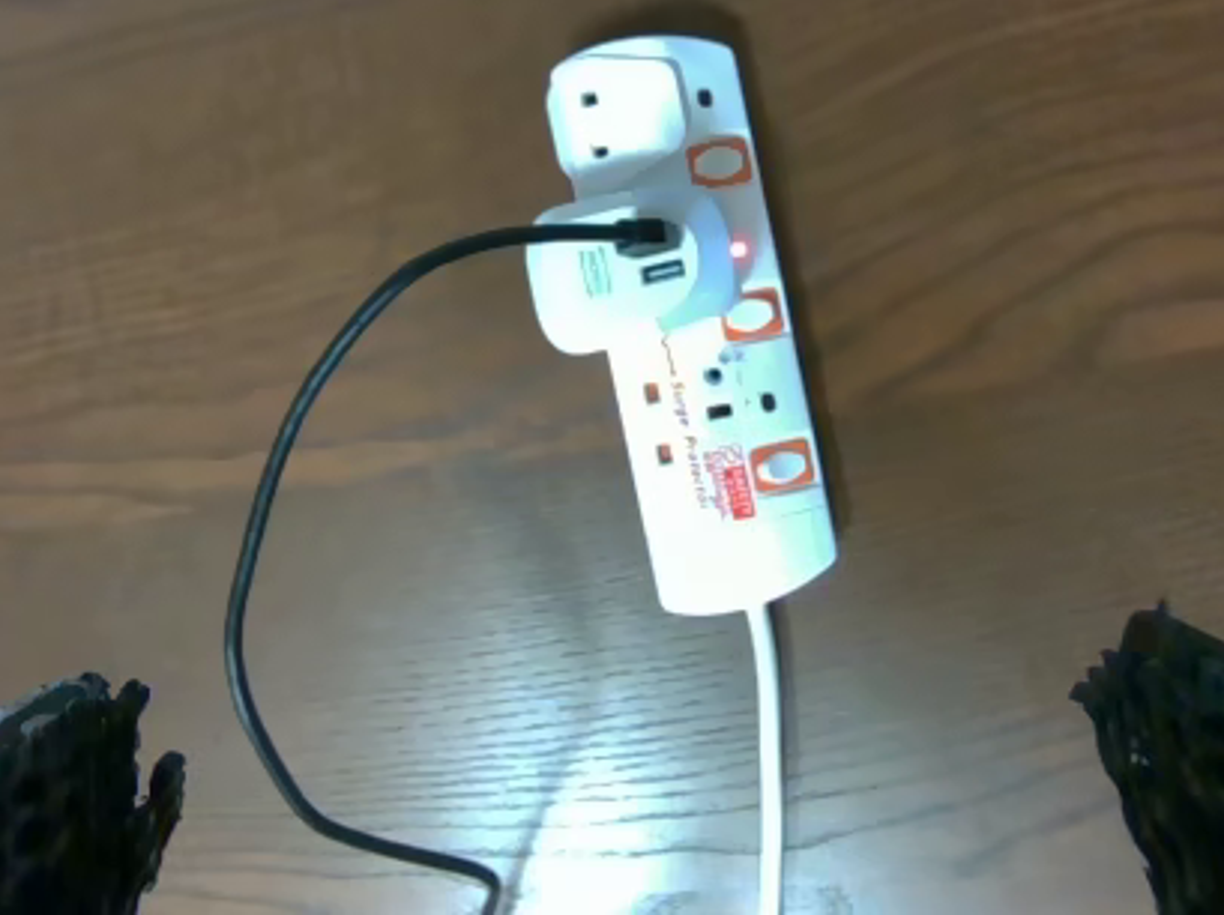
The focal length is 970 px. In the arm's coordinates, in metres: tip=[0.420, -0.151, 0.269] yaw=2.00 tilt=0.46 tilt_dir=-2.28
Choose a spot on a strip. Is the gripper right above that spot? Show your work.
Strip: pixel (716, 423)
Where the gripper would land: (732, 463)
Offset right in the picture ≈ -0.006 m
Offset up in the picture ≈ 0.014 m
Picture right, in the arm's axes = (cos(yaw), sin(yaw)) = (cos(2.00), sin(2.00)) = (-0.416, 0.909)
Picture up, in the arm's axes = (-sin(yaw), cos(yaw)) = (-0.909, -0.416)
Move = offset right × picture right + offset up × picture up = -0.006 × (-0.416, 0.909) + 0.014 × (-0.909, -0.416) = (-0.010, -0.011) m
New position = tip + move = (0.420, -0.151) + (-0.010, -0.011) = (0.410, -0.162) m
Length of the move = √((-0.010)² + (-0.011)²) = 0.015 m
Lined up (within 0.02 m)? 0.015 < 0.02, so yes
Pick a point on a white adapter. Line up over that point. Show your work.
White adapter: pixel (606, 282)
Where the gripper would land: (732, 463)
Offset right in the picture ≈ -0.041 m
Offset up in the picture ≈ 0.063 m
Picture right, in the arm's axes = (cos(yaw), sin(yaw)) = (cos(2.00), sin(2.00)) = (-0.416, 0.909)
Picture up, in the arm's axes = (-sin(yaw), cos(yaw)) = (-0.909, -0.416)
Move = offset right × picture right + offset up × picture up = -0.041 × (-0.416, 0.909) + 0.063 × (-0.909, -0.416) = (-0.040, -0.063) m
New position = tip + move = (0.420, -0.151) + (-0.040, -0.063) = (0.380, -0.214) m
Length of the move = √((-0.040)² + (-0.063)²) = 0.075 m
Lined up before the move (within 0.02 m)? 0.075 ≥ 0.02, so no
